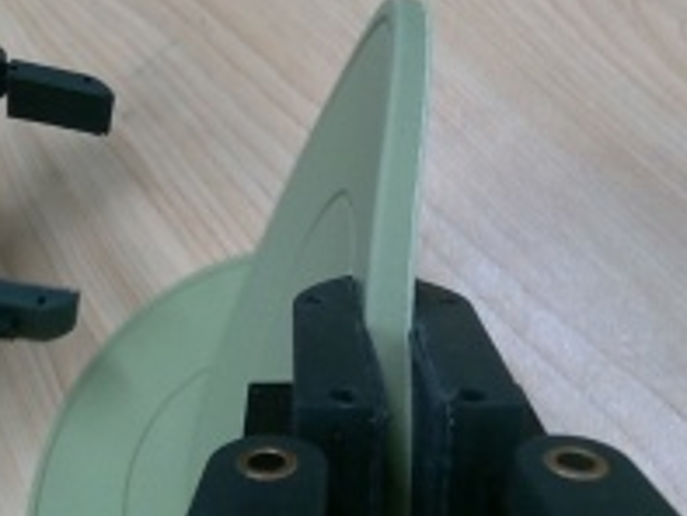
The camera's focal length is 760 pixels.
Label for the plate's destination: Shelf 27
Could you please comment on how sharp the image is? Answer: The image is somewhat soft and slightly blurry, with little fine detail.
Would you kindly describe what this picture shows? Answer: A dark gripper holds a pale green plate on edge above a light wood-grain surface, with another green plate lying behind it and two dark gripper fingers visible at the left.
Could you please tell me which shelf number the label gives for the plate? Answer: Shelf 27
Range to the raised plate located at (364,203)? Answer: 13.2 cm
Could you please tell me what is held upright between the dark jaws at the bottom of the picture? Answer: A pale green plate
